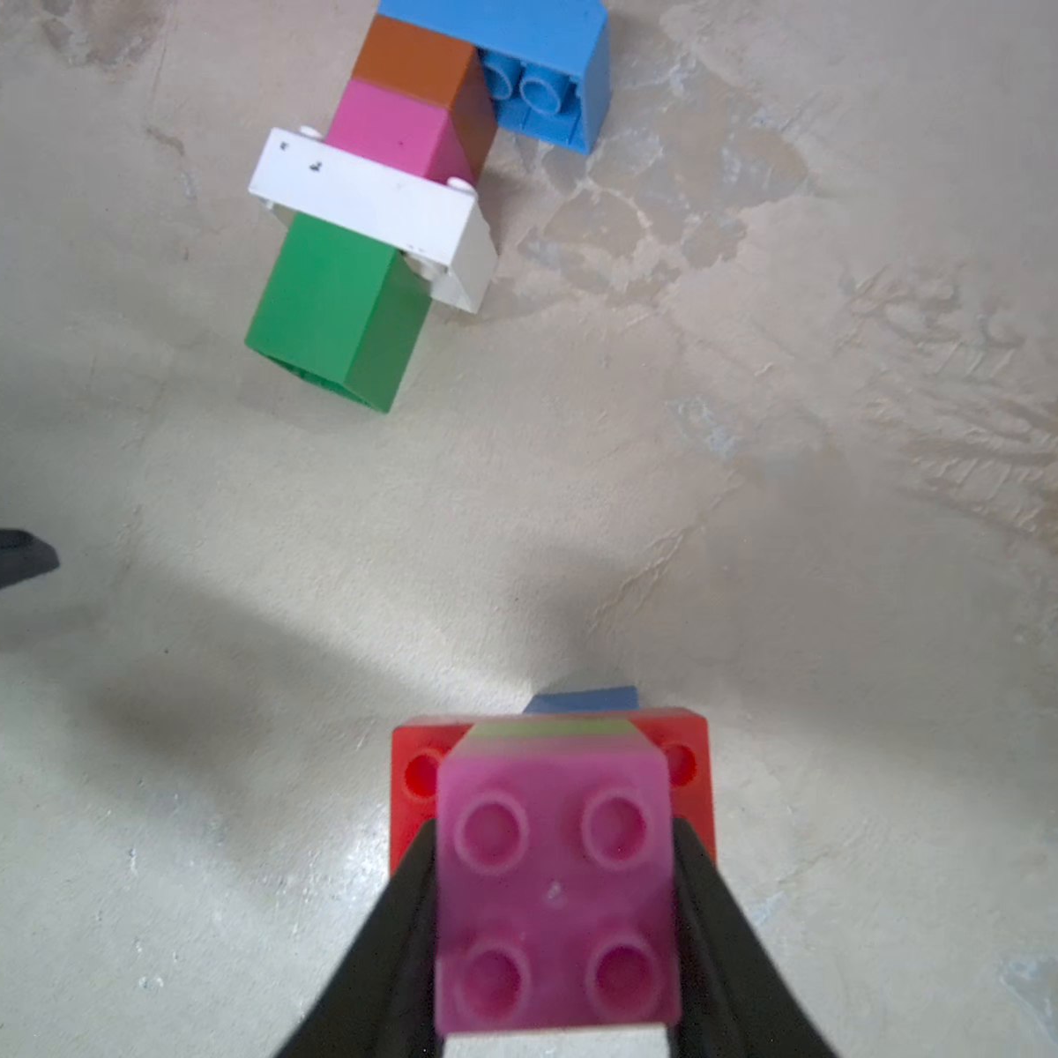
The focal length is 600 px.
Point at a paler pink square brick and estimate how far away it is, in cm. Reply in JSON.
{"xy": [554, 857], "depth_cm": 7.9}
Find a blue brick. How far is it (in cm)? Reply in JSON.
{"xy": [577, 53], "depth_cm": 16.4}
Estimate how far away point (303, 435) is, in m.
0.20
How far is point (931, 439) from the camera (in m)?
0.18
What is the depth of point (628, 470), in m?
0.19
